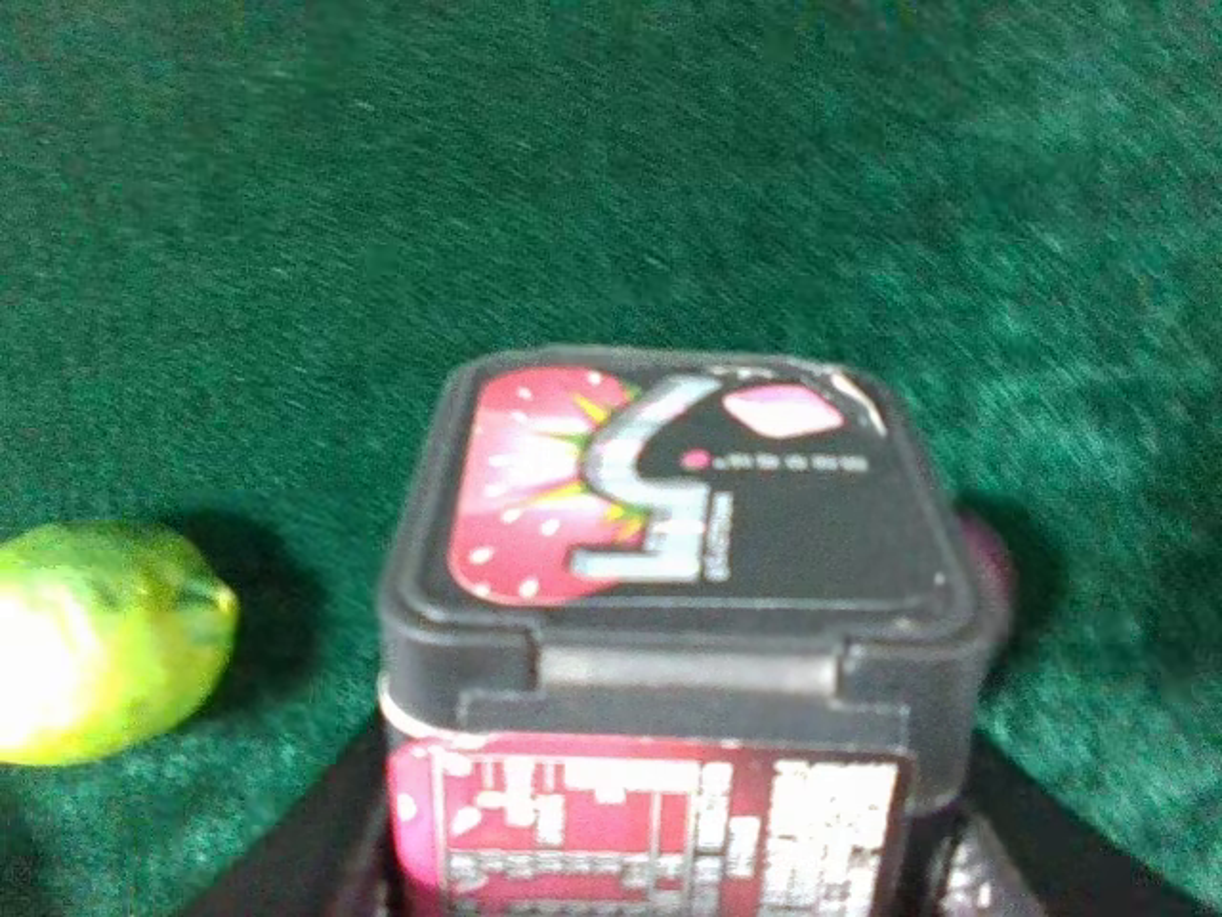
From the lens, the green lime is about 28.8 centimeters away.
